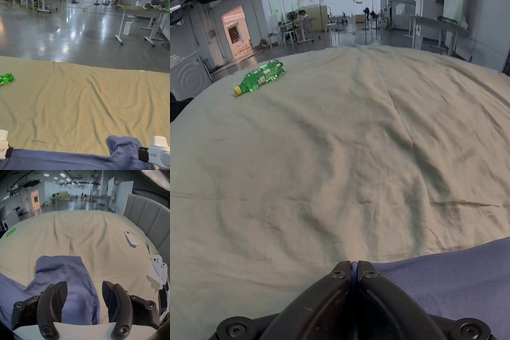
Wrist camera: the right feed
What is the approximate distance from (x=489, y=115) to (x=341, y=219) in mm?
363

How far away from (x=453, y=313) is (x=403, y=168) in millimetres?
152

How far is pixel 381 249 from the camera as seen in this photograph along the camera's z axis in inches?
4.80

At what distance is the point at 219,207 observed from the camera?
0.17m

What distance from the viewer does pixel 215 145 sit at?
251 mm

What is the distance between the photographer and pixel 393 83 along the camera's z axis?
1.031 ft

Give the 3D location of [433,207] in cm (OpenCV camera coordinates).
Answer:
(9.0, 3.5, 13.9)

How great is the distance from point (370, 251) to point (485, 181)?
0.541ft

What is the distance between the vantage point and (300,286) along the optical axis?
0.359ft

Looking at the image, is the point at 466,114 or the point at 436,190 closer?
the point at 436,190

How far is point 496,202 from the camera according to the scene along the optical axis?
13.2 cm

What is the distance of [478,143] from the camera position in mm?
190

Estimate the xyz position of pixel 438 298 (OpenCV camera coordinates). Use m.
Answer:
(0.078, 0.102, 0.089)

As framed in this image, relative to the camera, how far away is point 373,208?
146 mm

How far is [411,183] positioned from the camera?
15.9cm

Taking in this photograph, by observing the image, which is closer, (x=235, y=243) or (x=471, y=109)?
(x=235, y=243)

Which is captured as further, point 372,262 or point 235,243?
point 235,243

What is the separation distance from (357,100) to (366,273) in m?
0.27

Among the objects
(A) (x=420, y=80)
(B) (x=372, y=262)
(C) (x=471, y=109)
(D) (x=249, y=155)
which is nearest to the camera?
(B) (x=372, y=262)

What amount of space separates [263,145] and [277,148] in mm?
28

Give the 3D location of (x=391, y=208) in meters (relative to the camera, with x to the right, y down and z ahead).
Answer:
(0.047, 0.035, 0.144)

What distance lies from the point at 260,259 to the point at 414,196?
15.8 centimetres

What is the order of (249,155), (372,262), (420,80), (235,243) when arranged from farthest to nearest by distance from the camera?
(420,80)
(249,155)
(235,243)
(372,262)
